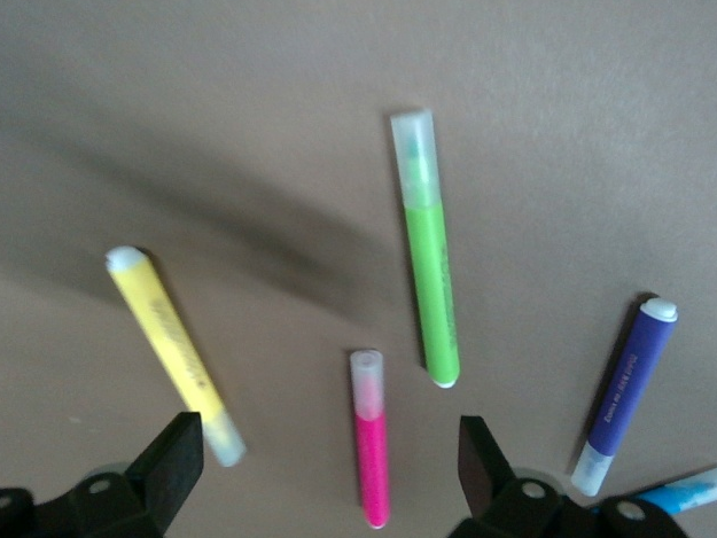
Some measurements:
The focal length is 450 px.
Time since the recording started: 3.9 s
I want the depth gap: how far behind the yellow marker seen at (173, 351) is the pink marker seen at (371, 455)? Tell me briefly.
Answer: Close to 0.037 m.
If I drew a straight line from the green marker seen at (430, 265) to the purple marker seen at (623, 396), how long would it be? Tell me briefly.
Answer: About 0.130 m.
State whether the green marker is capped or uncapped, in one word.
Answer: Capped
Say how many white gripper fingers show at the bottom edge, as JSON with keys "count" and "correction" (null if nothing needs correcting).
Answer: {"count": 2, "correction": "The gripper fingers are black, not white."}
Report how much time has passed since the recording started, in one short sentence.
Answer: 3.9 s have passed since the recording started.
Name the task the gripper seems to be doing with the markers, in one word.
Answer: Picking
